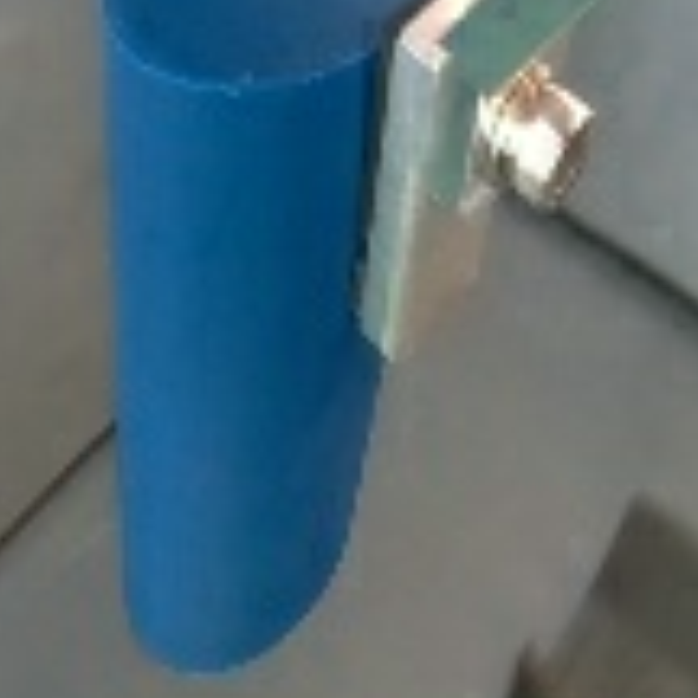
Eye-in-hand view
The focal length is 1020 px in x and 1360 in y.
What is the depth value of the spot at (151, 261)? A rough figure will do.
about 13 cm
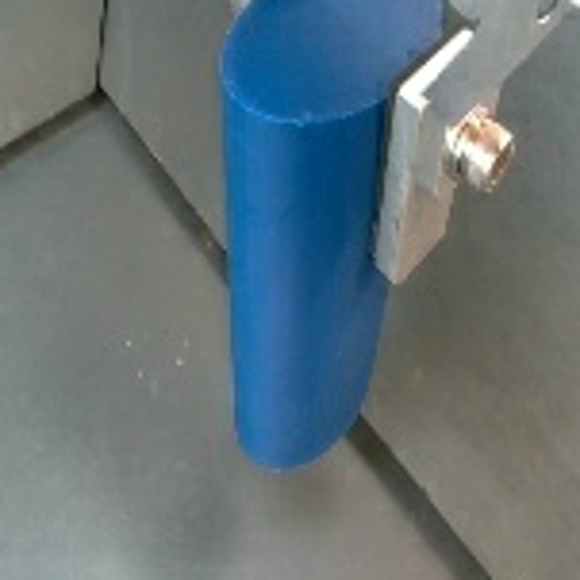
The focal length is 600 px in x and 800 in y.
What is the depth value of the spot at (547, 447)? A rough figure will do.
about 21 cm
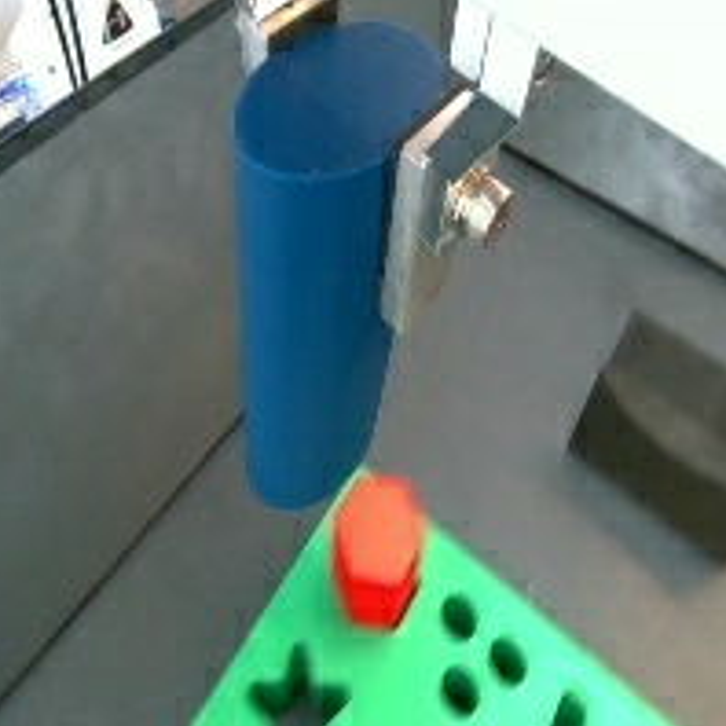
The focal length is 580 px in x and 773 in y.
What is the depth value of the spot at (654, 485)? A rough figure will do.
about 43 cm
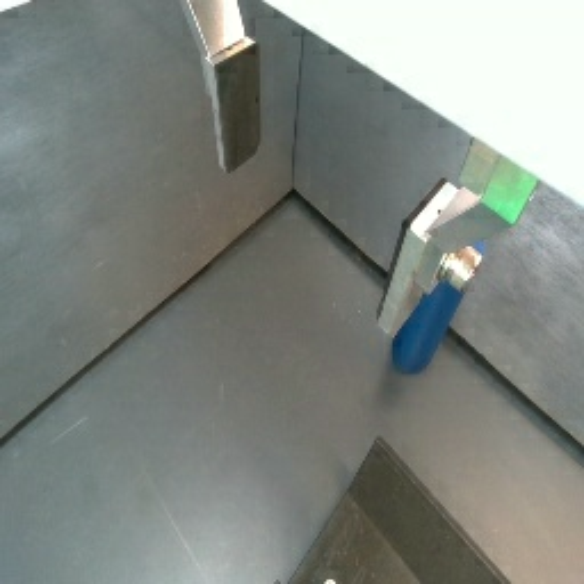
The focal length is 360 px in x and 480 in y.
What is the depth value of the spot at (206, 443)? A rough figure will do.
about 29 cm
